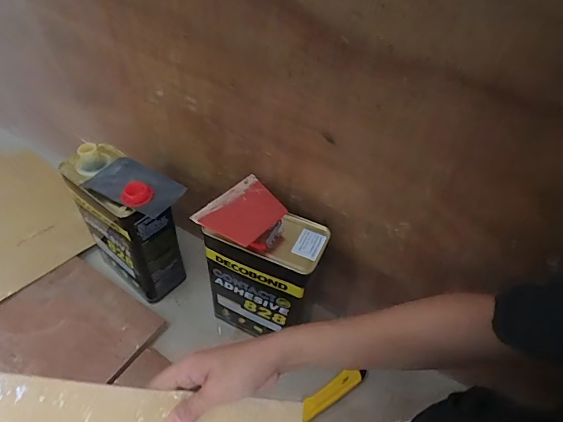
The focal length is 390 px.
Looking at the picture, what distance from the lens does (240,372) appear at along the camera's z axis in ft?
1.17

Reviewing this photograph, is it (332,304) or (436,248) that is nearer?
(436,248)

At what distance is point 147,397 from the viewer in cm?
35.6

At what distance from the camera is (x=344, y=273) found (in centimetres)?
63.2

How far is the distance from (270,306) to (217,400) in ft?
0.81

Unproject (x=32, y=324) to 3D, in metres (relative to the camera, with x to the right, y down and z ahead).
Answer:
(-0.428, 0.195, 0.677)

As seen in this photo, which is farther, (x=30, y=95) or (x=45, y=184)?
(x=45, y=184)

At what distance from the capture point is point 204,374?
358 millimetres

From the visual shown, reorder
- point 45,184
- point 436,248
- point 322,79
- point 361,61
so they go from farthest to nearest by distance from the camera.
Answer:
point 45,184 > point 436,248 > point 322,79 > point 361,61

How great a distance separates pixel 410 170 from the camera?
444 millimetres

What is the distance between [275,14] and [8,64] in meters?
0.67

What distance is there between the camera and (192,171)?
0.68m

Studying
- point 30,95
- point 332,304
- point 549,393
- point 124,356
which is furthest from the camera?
point 30,95

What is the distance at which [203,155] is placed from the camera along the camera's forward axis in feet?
2.10

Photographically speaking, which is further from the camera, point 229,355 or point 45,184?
point 45,184

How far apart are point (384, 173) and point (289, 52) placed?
0.576 feet

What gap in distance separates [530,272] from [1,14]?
3.017 ft

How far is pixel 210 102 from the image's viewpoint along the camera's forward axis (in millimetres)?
560

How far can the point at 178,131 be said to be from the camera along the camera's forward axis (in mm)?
634

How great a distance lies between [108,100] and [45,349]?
0.44 meters

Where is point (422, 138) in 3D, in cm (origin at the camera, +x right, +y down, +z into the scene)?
(14.4, -7.4, 40.3)

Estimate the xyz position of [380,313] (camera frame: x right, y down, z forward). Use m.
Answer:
(0.096, 0.099, 0.382)

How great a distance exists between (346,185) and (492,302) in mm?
216
